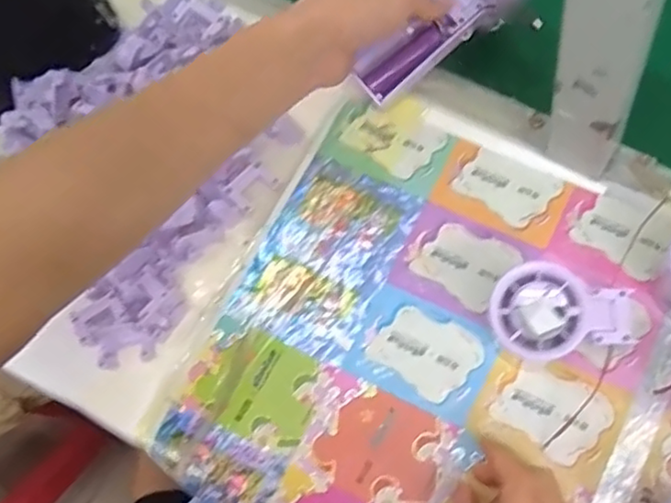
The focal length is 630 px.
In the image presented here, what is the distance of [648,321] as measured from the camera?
0.386 metres

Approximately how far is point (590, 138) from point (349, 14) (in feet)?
0.546

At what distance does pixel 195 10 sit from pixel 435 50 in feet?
0.641

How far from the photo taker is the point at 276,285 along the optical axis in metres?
0.457

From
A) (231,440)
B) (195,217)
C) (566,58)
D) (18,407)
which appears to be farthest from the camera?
(18,407)

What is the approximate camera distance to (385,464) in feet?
1.310

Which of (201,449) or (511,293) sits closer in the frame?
(511,293)

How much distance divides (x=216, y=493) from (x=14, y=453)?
104.5 cm

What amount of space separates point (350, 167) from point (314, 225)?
0.050m

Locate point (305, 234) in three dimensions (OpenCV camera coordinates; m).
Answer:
(-0.018, -0.011, 0.463)

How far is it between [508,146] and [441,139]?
49mm

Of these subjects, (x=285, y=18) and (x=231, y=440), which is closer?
(x=285, y=18)

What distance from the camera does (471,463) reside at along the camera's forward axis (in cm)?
38.7

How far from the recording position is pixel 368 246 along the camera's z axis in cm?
45.0

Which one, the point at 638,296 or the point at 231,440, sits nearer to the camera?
the point at 638,296

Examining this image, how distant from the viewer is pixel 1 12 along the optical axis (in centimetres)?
51.0

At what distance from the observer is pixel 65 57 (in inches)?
21.79

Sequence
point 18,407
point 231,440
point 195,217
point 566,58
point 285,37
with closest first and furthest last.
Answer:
point 566,58
point 285,37
point 231,440
point 195,217
point 18,407

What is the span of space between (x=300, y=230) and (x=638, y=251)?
0.235 m

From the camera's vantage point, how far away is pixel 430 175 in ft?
1.486

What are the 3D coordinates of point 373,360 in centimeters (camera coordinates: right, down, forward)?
(2.7, 7.3, 42.5)

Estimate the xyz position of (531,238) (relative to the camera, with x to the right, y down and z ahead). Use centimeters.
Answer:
(13.6, -0.9, 42.2)

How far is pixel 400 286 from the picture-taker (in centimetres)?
43.5
